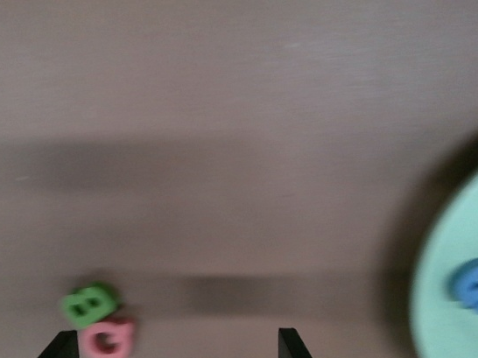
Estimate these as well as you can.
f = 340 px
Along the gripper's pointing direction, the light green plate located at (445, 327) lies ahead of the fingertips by 3 cm.
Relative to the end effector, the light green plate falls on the right.
